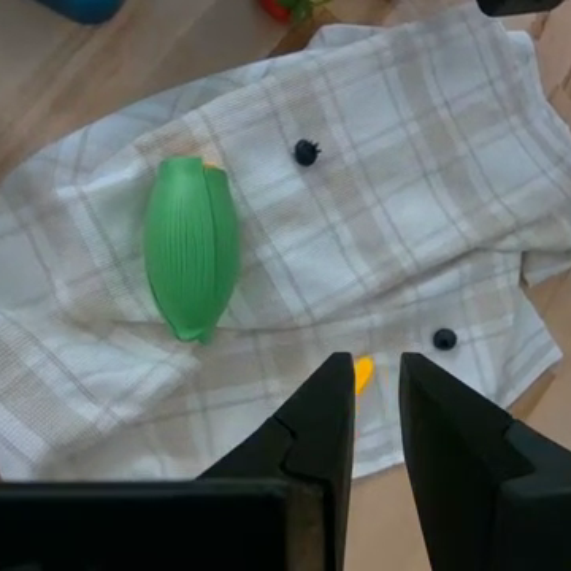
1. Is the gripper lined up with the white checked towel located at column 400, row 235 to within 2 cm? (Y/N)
N
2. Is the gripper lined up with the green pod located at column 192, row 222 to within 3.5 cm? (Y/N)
N
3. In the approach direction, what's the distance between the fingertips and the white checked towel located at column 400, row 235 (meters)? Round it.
0.22 m
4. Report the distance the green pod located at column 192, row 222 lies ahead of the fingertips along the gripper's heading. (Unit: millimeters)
140 mm
